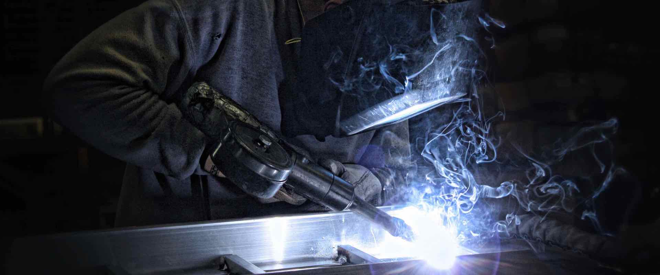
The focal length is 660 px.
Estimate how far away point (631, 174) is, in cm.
115.0
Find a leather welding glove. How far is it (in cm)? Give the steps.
Location: (357, 179)
Edge pixels: (321, 160), (381, 200)
Size in the image = √((381 − 321)² + (200 − 160)²) = 72 px
Real size ≈ 12.9 cm
Distance = focal length × real size / size in the image = 660 × 12.9 / 72 = 118.2 cm
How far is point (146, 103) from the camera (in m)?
1.02
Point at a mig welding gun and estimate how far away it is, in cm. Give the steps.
Location: (274, 160)
Edge pixels: (187, 104), (411, 239)
Size in the image = √((411 − 187)² + (239 − 104)²) = 262 px
Real size ≈ 36.5 cm
Distance = focal length × real size / size in the image = 660 × 36.5 / 262 = 91.9 cm
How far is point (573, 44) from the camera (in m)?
1.24
